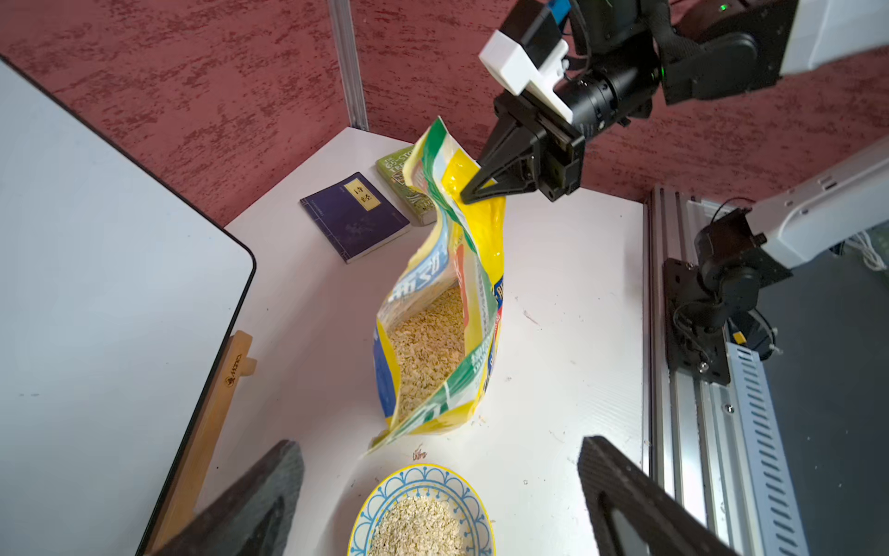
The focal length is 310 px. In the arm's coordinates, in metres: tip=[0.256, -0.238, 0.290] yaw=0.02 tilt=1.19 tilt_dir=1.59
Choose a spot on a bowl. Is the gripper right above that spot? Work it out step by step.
Bowl: pixel (384, 490)
Spot straight below the gripper: (438, 527)
Gap right in the image ≈ -0.050 m
Gap up in the image ≈ 0.024 m
Image right, in the arm's axes = (cos(yaw), sin(yaw)) = (cos(0.02), sin(0.02)) = (1.000, 0.020)
Image up, in the arm's axes = (-sin(yaw), cos(yaw)) = (-0.020, 1.000)
Move = gap right × image right + gap up × image up = -0.050 × (1.000, 0.020) + 0.024 × (-0.020, 1.000) = (-0.050, 0.023) m
New position = tip + move = (0.256, -0.238) + (-0.050, 0.023) = (0.206, -0.215) m
Length of the move = √((-0.050)² + 0.023²) = 0.055 m
Lined up (within 0.02 m)? 0.055 ≥ 0.02, so no
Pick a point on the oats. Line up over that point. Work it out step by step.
Oats: pixel (419, 526)
Spot straight below the gripper: (438, 527)
Gap right in the image ≈ -0.017 m
Gap up in the image ≈ 0.000 m
Image right, in the arm's axes = (cos(yaw), sin(yaw)) = (cos(0.02), sin(0.02)) = (1.000, 0.020)
Image up, in the arm's axes = (-sin(yaw), cos(yaw)) = (-0.020, 1.000)
Move = gap right × image right + gap up × image up = -0.017 × (1.000, 0.020) + 0.000 × (-0.020, 1.000) = (-0.017, 0.000) m
New position = tip + move = (0.256, -0.238) + (-0.017, 0.000) = (0.239, -0.238) m
Length of the move = √((-0.017)² + 0.000²) = 0.017 m
Lined up to begin with (within 0.02 m)? 0.017 < 0.02, so yes
